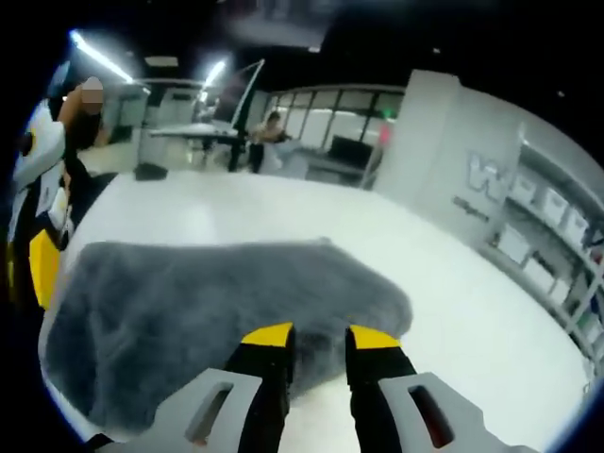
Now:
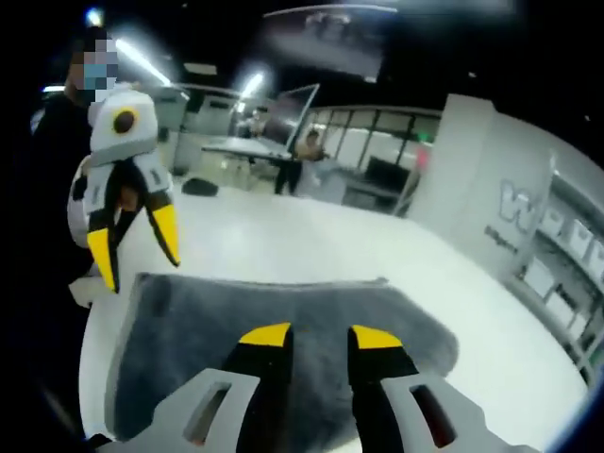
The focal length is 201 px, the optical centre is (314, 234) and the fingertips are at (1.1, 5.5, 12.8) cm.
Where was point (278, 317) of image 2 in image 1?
[208, 276]
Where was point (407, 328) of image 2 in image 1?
[344, 285]
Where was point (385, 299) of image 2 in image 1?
[320, 256]
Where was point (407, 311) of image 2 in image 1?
[344, 267]
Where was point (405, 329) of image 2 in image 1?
[342, 287]
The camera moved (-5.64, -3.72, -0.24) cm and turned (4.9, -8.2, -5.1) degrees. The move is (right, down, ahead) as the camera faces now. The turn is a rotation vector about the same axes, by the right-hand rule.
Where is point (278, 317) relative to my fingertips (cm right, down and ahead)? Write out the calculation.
Match in image 1: (208, 276)
Lens distortion: too large to triangulate
Depth ≈ 19.1 cm
Right of the camera ≈ -3.6 cm
Down from the camera ≈ 8.4 cm
From the fingertips = (right, down, depth) − fingertips = (-3.6, 8.4, 19.1) − (1.1, 5.5, 12.8) = (-4.7, 2.9, 6.3) cm
If I closed now, would that point be between the fingertips? no
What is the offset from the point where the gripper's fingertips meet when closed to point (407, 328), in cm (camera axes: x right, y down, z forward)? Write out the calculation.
Match in image 1: (344, 285)
Lens distortion: too large to triangulate
Depth ≈ 20.6 cm
Right of the camera ≈ 11.3 cm
Down from the camera ≈ 11.4 cm
From the fingertips = (right, down, depth) − fingertips = (11.3, 11.4, 20.6) − (1.1, 5.5, 12.8) = (10.2, 5.9, 7.8) cm
If I closed now, would that point be between the fingertips? no
